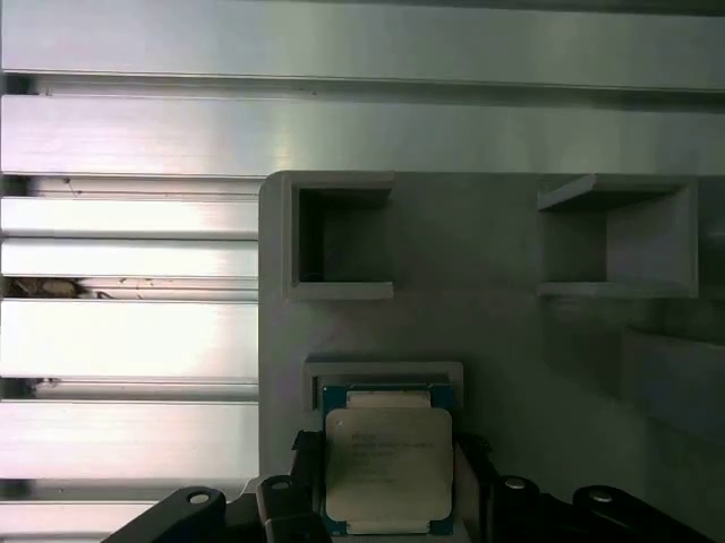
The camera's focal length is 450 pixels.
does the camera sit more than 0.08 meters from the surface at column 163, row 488 yes
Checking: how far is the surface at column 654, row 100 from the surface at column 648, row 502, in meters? Estimated: 0.16 meters.
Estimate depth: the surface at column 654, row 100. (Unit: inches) 7 inches from the camera.
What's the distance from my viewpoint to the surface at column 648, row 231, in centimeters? I'd say 15 centimeters.
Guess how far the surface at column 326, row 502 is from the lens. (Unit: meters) It's 0.14 meters away.
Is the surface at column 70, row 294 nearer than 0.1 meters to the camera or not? no
